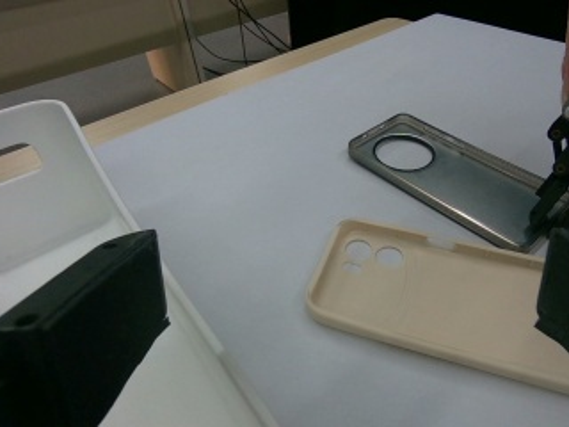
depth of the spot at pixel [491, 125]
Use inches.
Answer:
14.0 inches.
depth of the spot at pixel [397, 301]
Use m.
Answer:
0.226 meters.
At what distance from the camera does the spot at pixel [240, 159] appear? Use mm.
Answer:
356 millimeters.
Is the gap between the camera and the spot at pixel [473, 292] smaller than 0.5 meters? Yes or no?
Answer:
Yes.
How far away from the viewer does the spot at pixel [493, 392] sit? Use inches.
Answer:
7.2 inches.
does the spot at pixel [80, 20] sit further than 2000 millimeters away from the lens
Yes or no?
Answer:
No.
